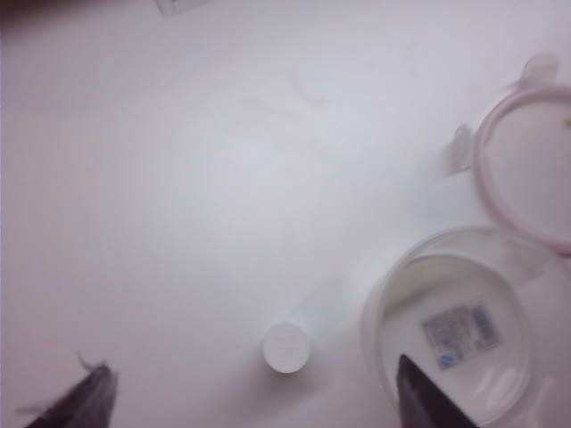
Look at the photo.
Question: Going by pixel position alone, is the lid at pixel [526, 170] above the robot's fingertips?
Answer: Yes.

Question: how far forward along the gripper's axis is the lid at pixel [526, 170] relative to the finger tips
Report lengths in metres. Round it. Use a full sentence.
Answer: Only counting the approach direction, the lid at pixel [526, 170] is forward of the fingertip plane by 0.27 metres.

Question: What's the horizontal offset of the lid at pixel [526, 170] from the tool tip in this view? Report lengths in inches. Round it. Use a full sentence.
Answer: Centering the tool tip on the lid at pixel [526, 170] calls for a sideways translation of 8 inches to the right.

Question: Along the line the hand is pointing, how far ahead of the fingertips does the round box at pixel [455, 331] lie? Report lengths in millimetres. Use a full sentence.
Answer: Depth-wise, along the approach, the round box at pixel [455, 331] lies in front of the fingers by 180 millimetres.

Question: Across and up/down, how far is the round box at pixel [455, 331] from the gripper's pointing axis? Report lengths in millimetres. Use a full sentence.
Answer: The in-plane displacement from the gripper axis to the round box at pixel [455, 331] amounts to 139 millimetres to the right and 164 millimetres down.

